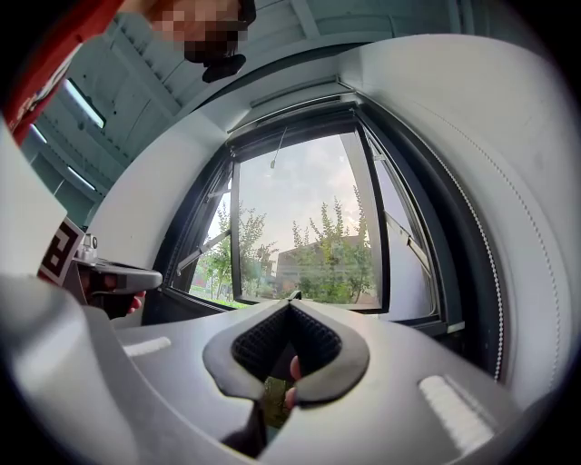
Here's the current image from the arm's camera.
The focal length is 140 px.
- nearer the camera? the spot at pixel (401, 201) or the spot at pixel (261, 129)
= spot at pixel (401, 201)
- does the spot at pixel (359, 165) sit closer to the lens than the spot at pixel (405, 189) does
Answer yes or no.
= no
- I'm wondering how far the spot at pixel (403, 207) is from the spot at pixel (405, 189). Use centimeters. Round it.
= 12
